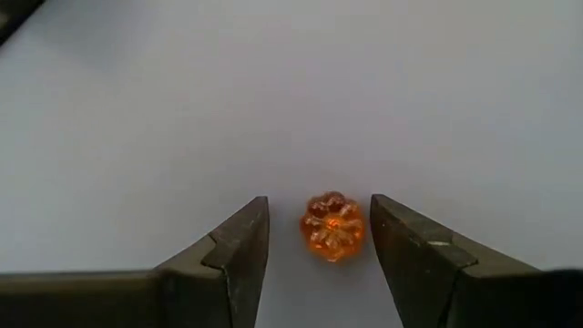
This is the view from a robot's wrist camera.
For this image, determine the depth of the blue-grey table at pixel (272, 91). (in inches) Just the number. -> 4.7
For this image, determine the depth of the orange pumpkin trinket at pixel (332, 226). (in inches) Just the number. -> 4.0
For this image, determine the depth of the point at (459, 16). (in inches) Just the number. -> 4.8
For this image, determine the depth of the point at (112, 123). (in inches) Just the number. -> 4.7
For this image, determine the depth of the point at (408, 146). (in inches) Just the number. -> 4.5
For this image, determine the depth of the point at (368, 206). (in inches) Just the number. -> 4.4
